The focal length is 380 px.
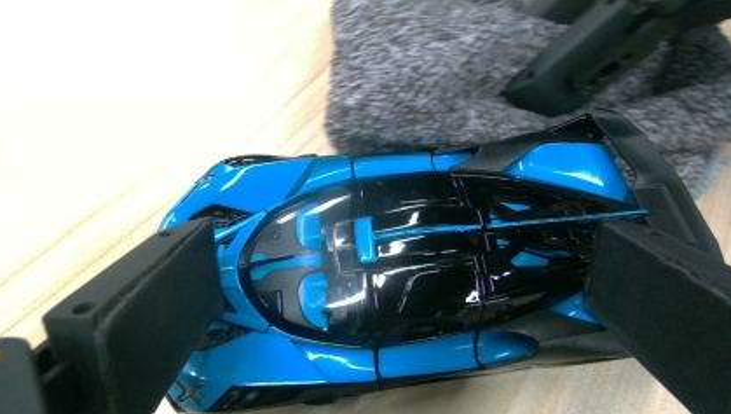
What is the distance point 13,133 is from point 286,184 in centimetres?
11.5

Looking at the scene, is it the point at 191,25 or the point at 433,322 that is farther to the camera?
the point at 191,25

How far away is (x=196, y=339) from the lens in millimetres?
72

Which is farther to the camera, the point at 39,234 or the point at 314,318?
the point at 39,234

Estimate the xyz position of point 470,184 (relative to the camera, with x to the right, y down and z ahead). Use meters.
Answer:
(0.027, -0.006, 0.099)

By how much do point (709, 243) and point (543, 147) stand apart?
4.5 cm

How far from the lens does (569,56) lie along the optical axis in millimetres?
109

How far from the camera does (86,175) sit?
13.1cm

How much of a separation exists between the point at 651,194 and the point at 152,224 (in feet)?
0.492

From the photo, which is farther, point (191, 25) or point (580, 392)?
point (191, 25)

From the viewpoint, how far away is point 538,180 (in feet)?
0.346

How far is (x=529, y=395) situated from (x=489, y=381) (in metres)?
0.012

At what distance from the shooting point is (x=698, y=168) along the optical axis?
13.3 centimetres

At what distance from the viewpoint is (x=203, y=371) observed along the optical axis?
0.077m

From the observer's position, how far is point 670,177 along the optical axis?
10.3 centimetres

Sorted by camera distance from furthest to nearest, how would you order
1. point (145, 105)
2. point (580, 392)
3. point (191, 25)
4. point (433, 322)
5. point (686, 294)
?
point (191, 25) > point (145, 105) > point (580, 392) > point (433, 322) > point (686, 294)

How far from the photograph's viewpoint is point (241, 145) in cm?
14.0

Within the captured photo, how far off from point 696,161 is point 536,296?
94 millimetres

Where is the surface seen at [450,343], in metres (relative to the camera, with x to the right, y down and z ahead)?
(0.020, 0.031, 0.087)

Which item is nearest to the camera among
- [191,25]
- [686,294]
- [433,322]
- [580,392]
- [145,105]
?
[686,294]

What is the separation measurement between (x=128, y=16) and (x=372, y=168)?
147mm

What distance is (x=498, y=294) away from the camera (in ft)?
0.284

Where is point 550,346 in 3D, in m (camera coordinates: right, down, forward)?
(0.042, 0.032, 0.086)
